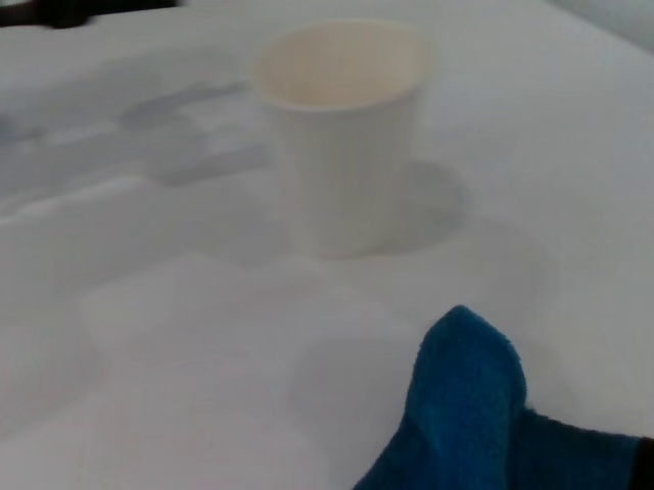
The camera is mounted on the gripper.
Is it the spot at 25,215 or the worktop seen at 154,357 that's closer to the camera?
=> worktop seen at 154,357
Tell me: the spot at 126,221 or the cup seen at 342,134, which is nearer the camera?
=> cup seen at 342,134
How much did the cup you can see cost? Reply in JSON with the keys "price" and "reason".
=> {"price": null, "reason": "I can't tell what the cup cost from a photo."}
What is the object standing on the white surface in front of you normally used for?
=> It's a cup, which is normally used for holding drinks.
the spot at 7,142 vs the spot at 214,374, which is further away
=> spot at 7,142
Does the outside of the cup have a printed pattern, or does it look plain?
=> The outside of the cup looks plain, with no printed pattern visible.
